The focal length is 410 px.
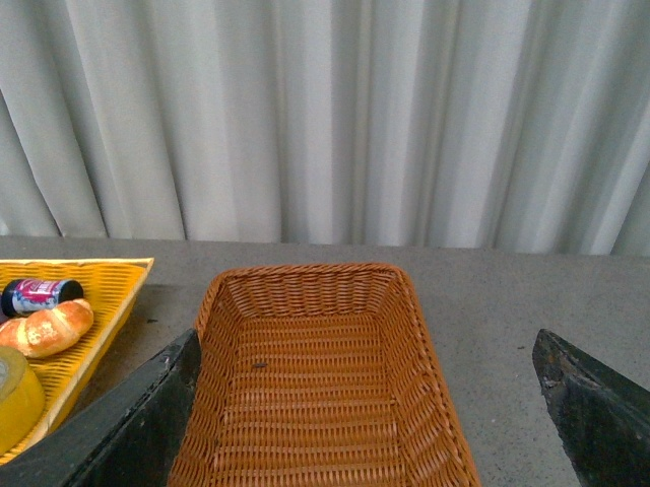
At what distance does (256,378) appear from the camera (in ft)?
1.43

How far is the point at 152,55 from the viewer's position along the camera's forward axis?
57.5cm

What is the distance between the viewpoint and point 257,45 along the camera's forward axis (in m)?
0.56

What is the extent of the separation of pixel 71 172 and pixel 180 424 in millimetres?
707

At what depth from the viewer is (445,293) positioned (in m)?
0.59

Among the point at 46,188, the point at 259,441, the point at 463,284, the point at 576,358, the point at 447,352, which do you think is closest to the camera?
the point at 576,358

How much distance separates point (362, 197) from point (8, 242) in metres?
0.64

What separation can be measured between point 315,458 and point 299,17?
536mm

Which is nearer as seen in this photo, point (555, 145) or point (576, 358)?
point (576, 358)

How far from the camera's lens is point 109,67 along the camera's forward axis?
55.5cm

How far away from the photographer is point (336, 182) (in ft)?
2.17

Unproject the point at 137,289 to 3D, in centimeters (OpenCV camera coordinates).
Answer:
(-23.3, 5.1, 49.9)

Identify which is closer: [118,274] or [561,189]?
[118,274]

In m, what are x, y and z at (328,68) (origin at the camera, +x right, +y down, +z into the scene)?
(0.004, -0.254, 0.568)

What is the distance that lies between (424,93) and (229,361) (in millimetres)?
462

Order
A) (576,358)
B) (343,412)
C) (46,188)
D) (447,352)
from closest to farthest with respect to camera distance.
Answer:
(576,358) < (343,412) < (447,352) < (46,188)

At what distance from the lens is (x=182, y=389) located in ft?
0.29

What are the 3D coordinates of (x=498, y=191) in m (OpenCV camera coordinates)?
(0.287, -0.096, 0.671)

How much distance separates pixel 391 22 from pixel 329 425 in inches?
20.43

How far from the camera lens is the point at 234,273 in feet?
1.67

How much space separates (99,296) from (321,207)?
0.36m

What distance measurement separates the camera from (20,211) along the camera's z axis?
2.332ft

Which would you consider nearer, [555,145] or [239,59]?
[239,59]
